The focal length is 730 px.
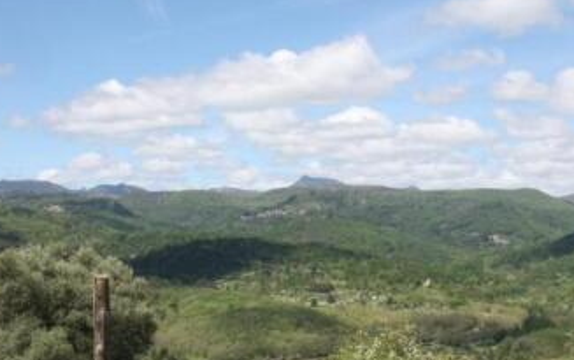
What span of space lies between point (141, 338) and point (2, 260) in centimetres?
626

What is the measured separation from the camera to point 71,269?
1130 inches

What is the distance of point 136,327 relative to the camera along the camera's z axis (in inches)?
1153

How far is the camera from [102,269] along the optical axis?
101 ft

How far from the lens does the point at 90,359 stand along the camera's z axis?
26587 mm

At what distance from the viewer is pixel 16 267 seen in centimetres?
2813

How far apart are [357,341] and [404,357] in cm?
144

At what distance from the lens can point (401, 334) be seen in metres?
17.5

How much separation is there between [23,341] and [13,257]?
3.54 m

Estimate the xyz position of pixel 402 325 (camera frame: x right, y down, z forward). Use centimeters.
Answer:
(305, 385, 1917)

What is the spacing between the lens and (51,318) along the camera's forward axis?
27862 millimetres

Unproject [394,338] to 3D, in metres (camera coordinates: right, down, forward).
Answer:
(2.54, 3.75, 17.20)

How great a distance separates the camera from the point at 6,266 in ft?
92.7

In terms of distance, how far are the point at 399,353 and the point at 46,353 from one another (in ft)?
47.5

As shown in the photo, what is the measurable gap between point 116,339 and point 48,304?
296 centimetres

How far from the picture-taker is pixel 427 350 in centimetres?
1753

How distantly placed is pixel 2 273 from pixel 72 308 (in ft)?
10.4

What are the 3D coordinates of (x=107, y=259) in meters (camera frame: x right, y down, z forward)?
(-8.20, 3.65, 33.43)
